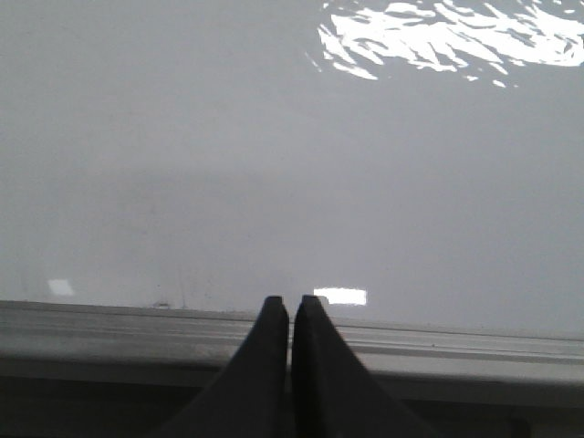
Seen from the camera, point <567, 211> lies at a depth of 17 cm.
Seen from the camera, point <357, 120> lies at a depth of 18 cm.
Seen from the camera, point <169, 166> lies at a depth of 18 cm.
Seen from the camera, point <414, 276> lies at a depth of 17 cm.
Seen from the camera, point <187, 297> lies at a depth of 18 cm.
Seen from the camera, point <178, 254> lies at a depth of 18 cm.
